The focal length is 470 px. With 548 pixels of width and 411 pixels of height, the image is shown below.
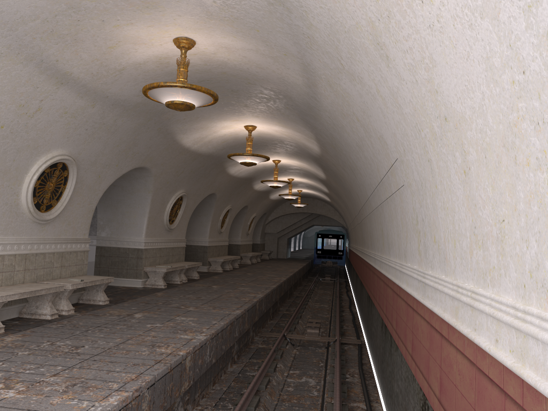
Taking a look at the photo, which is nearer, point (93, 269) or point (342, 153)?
point (342, 153)

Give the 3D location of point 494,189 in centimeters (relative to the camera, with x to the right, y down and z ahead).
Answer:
(93, -7, 199)

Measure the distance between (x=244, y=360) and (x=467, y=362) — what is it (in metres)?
7.37

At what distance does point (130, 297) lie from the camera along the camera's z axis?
10.1 metres

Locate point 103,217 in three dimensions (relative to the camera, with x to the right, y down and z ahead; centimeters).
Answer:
(-439, 30, 1222)

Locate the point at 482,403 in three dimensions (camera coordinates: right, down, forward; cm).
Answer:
(98, 93, 223)

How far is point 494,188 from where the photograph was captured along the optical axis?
1.99 meters

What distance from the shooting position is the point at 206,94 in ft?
20.3

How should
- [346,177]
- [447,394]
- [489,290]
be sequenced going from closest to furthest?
[489,290] → [447,394] → [346,177]

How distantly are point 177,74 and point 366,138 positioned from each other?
2.66 metres

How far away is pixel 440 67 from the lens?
2337 mm

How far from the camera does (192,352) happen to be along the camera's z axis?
5938 mm

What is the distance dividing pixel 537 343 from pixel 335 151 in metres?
8.07

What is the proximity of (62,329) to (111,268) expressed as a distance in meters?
5.66

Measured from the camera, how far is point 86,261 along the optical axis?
9341mm

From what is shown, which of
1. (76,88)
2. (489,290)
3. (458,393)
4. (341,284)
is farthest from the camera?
(341,284)

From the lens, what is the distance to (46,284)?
744 cm

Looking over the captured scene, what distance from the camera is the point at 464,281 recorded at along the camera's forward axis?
2.58 metres

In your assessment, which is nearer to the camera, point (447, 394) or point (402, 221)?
point (447, 394)

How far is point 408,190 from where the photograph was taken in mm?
4207

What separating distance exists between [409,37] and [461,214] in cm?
101

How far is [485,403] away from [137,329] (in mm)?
5613

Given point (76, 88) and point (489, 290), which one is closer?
point (489, 290)
